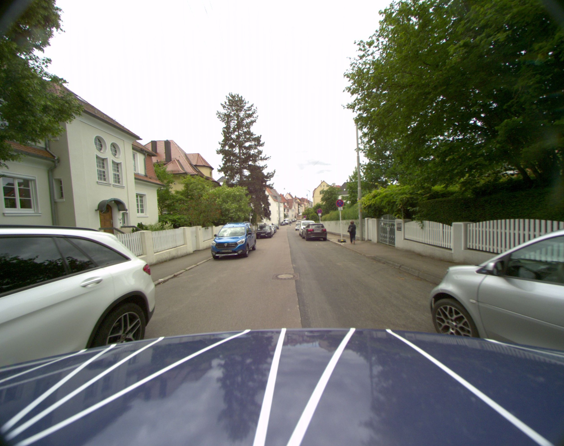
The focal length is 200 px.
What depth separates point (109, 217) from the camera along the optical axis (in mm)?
12859

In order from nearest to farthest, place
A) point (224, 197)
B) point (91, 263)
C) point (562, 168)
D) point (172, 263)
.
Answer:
1. point (91, 263)
2. point (562, 168)
3. point (172, 263)
4. point (224, 197)

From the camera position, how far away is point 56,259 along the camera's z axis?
1.95m

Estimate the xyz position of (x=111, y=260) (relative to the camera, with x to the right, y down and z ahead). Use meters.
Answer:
(-2.14, 0.47, 2.59)

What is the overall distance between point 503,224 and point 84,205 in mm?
17595

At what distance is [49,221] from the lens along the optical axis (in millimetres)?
10309

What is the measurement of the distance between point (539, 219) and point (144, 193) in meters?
21.6

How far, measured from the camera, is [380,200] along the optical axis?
10.9m

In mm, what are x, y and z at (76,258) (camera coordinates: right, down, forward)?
(-2103, 366, 2110)

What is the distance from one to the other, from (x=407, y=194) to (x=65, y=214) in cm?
1740

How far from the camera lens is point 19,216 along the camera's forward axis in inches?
361

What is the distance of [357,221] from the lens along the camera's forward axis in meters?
16.6

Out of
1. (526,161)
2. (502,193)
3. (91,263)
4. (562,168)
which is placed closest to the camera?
(91,263)

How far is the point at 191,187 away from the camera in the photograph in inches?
859

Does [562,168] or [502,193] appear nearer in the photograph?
[562,168]

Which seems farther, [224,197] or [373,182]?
[224,197]

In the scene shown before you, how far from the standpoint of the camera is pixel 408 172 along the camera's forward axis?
9.75m

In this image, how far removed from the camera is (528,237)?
4.80m

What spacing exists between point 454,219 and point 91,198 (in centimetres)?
1735

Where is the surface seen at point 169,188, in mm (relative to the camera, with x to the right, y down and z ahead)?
(-12013, -3626, 22039)

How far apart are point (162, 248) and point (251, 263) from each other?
171 inches

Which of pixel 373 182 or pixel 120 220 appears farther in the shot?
pixel 373 182

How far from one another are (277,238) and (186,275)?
1666cm
